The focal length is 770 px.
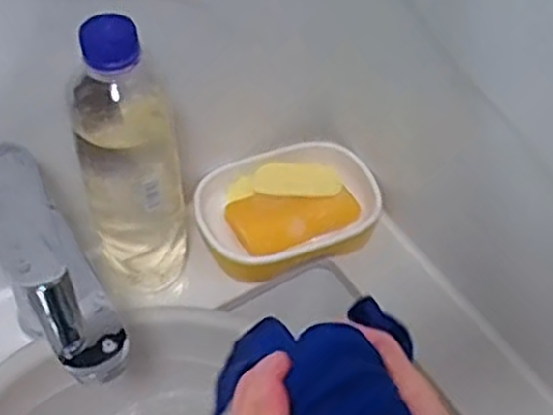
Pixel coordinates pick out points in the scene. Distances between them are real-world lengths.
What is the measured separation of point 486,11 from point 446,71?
59 millimetres

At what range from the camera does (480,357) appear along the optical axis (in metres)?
0.59

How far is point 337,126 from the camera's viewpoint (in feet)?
2.12

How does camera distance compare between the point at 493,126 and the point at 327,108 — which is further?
the point at 327,108

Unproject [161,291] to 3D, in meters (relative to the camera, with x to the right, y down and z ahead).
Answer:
(-0.092, 0.068, 0.620)

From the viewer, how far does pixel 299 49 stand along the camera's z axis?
61.8 cm

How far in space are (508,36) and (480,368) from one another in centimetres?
27.1

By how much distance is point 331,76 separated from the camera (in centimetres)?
61.5

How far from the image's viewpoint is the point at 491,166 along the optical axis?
0.50m

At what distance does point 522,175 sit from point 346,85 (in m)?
0.18

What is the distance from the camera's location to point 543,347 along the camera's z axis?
1.731 ft

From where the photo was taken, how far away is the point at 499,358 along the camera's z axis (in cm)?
57.6

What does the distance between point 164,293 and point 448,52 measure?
0.957ft

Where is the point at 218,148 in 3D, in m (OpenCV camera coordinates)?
(-0.051, -0.052, 0.684)

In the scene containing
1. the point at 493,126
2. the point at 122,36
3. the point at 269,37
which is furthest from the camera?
the point at 269,37

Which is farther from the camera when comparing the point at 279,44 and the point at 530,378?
the point at 279,44

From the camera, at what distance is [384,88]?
0.57 metres

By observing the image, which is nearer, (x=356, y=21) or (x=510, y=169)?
(x=510, y=169)

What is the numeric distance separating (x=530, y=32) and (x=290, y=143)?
10.94 inches

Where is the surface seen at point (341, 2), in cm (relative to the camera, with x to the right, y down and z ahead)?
(4.7, -14.8, 55.6)

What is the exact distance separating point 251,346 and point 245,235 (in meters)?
0.19

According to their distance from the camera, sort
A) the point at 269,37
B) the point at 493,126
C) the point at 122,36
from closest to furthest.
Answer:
the point at 122,36 < the point at 493,126 < the point at 269,37

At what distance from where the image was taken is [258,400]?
1.115 feet
